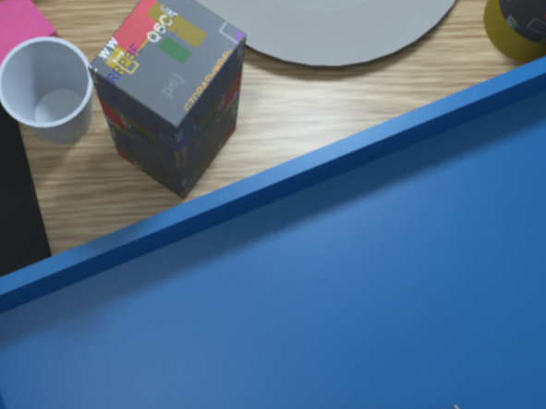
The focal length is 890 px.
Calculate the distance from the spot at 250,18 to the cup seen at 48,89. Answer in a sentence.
My estimate is 17.5 cm.

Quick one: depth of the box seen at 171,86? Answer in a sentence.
The camera is 52.3 cm from the box seen at 171,86.

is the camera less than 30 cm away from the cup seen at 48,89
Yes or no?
no

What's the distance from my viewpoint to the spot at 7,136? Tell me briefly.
Around 69.9 cm.

